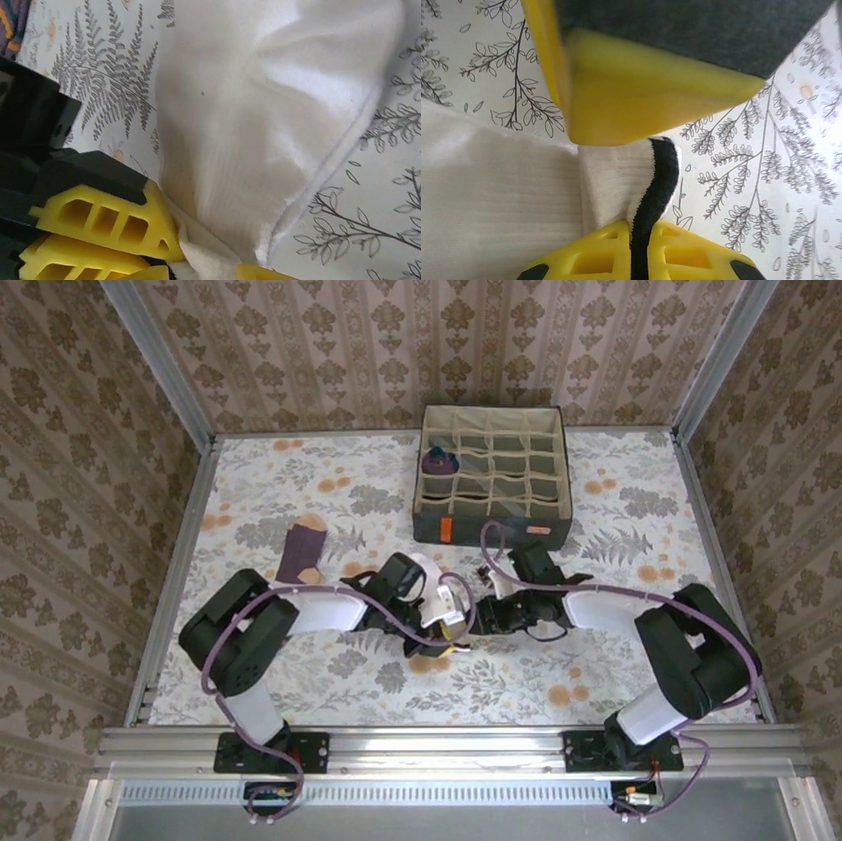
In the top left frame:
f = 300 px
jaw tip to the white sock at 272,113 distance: 6.4 centimetres
